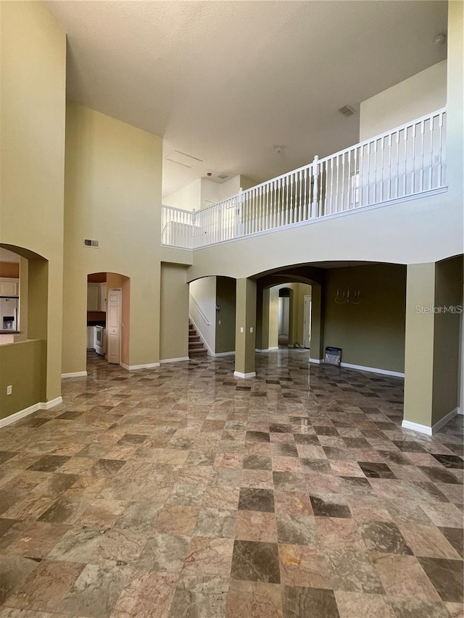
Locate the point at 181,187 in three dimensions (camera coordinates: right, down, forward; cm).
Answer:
(-197, -476, 1107)

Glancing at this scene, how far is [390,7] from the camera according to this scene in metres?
4.20

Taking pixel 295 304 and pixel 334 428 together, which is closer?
pixel 334 428

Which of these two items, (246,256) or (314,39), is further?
(246,256)

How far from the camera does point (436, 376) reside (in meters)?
3.95

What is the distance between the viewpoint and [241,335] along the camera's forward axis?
6844 mm

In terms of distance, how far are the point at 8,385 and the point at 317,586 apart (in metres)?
4.43

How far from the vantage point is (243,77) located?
222 inches

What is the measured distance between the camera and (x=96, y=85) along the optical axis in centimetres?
600

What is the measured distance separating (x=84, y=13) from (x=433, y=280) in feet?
22.0

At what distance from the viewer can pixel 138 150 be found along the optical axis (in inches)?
295

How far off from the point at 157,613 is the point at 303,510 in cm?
131

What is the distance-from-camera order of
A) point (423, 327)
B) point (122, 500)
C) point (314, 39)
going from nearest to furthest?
point (122, 500), point (423, 327), point (314, 39)

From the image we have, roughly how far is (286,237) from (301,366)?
4069mm

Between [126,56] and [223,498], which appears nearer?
[223,498]

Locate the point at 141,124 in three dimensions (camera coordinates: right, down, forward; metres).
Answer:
(-2.33, -4.76, 7.32)

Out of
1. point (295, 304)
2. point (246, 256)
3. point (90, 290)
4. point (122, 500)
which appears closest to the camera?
point (122, 500)

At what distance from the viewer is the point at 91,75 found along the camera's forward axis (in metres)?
5.75

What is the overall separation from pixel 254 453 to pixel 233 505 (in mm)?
921

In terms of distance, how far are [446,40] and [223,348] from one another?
346 inches

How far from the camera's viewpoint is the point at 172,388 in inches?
230

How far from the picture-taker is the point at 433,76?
17.1 ft

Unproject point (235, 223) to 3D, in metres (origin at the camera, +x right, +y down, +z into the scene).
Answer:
(0.10, -2.18, 7.22)
